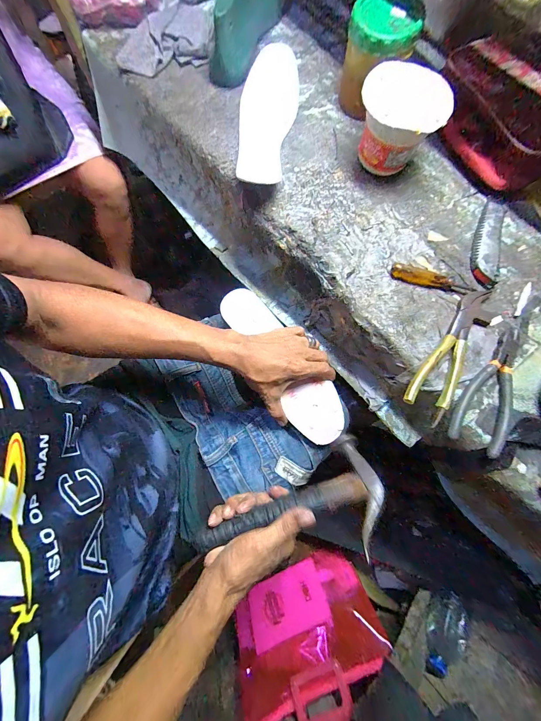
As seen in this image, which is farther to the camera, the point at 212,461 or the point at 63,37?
the point at 63,37

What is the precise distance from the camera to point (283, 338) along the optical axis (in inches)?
15.65

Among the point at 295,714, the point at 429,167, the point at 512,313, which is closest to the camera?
the point at 512,313

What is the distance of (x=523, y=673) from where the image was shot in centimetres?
49.1

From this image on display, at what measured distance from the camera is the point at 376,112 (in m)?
0.341

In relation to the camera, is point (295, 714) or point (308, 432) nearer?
point (308, 432)

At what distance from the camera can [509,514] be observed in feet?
1.302

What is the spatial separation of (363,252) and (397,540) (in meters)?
0.792

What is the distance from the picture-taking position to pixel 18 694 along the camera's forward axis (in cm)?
14.7

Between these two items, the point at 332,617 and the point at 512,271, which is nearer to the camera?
the point at 512,271

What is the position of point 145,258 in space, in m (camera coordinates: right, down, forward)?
(-0.410, -0.335, 0.902)

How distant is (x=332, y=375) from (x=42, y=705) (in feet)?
1.269

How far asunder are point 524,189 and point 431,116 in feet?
0.660

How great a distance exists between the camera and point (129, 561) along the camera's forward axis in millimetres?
258

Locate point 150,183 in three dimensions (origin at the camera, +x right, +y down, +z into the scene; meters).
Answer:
(-0.327, -0.481, 0.748)

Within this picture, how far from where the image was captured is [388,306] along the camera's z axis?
14.84 inches

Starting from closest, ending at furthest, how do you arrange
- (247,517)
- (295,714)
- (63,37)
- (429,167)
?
1. (247,517)
2. (429,167)
3. (295,714)
4. (63,37)

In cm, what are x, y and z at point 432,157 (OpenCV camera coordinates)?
(25.6, -32.2, 43.6)

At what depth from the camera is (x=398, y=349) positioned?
1.195 ft

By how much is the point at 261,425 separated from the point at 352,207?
0.363 meters

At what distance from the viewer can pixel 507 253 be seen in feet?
1.307

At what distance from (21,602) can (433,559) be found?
2.838 feet

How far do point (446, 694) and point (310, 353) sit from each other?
71.3 cm
